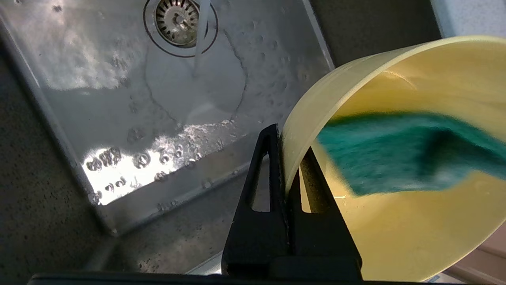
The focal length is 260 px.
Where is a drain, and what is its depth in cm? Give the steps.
Position in the image: (177, 17)
Opposite edges: (155, 22), (197, 24)
Span in the image = √((197 − 155)² + (24 − 22)²) = 42 px
Actual span ≈ 6.4 cm
Depth = focal length × actual span / span in the image = 260 × 6.4 / 42 = 39.6 cm
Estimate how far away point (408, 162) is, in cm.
15.2
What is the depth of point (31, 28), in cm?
34.5
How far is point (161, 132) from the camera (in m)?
0.400
